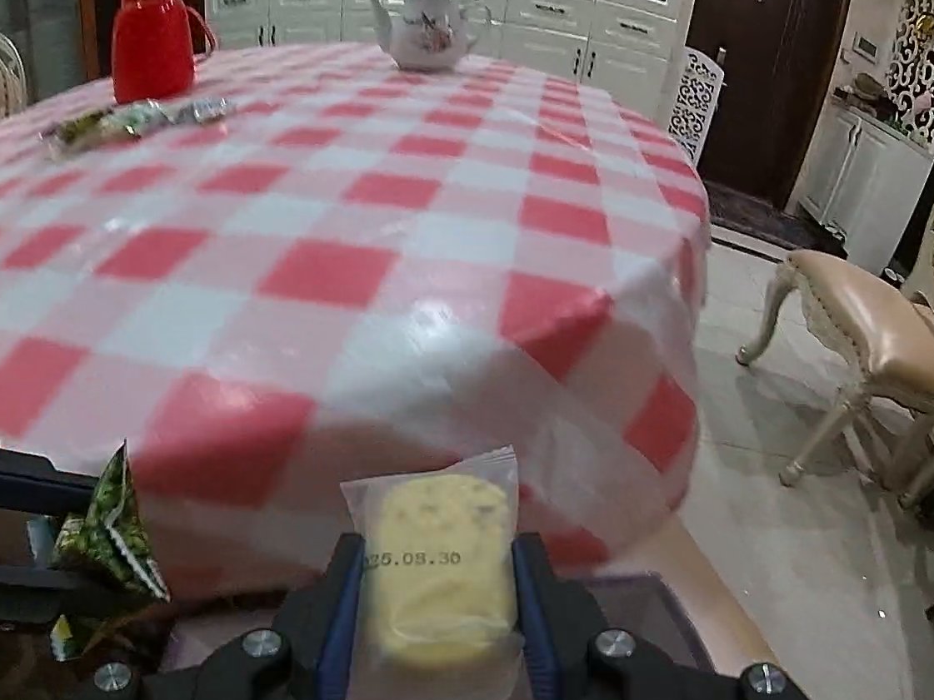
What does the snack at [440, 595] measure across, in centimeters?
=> 3.0
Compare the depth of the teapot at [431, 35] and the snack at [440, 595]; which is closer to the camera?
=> snack
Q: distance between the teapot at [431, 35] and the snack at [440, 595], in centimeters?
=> 81.1
